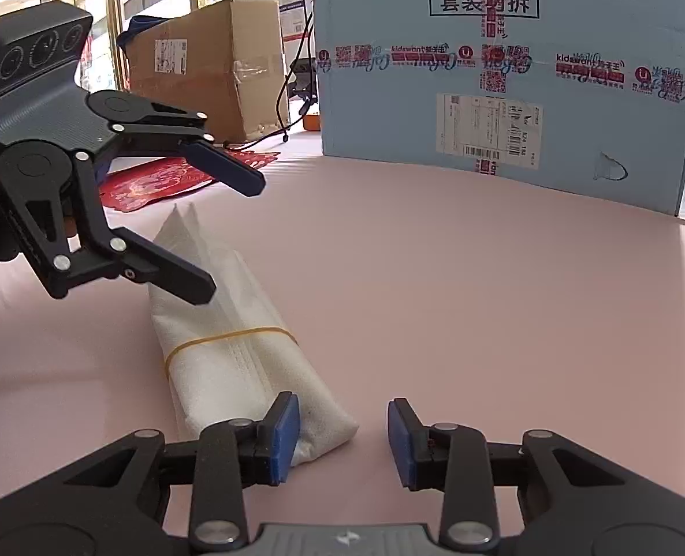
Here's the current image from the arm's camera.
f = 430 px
Prompt: Does the point at (390, 499) or the point at (518, 369) sit farther from the camera?
Response: point at (518, 369)

Prompt: What is the Euclidean distance between the point at (167, 341) and the point at (521, 263) in centimeters? Just the number.
Response: 23.3

Prompt: Depth to the point at (167, 341), please. Measure in centimeters. Just the number.
Response: 18.6

Prompt: So how far is the point at (577, 297) from the point at (390, 499) in centimeters? Just the number.
Response: 18.1

Prompt: Which is more close to camera, the point at (521, 263) or the point at (577, 297)?
Response: point at (577, 297)

Prompt: Depth of the point at (572, 254) from the viewer in centimeters? Just the number.
Response: 29.5

